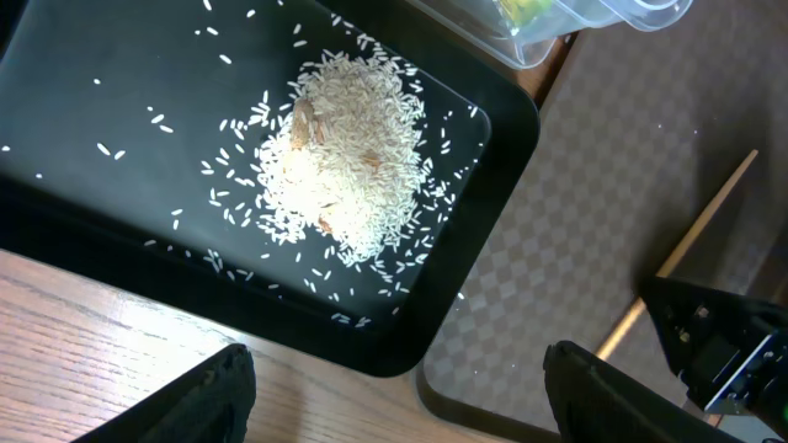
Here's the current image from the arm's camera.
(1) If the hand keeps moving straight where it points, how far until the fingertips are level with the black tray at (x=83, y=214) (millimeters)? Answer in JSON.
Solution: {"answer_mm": 122}
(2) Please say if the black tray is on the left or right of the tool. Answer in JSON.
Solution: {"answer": "left"}
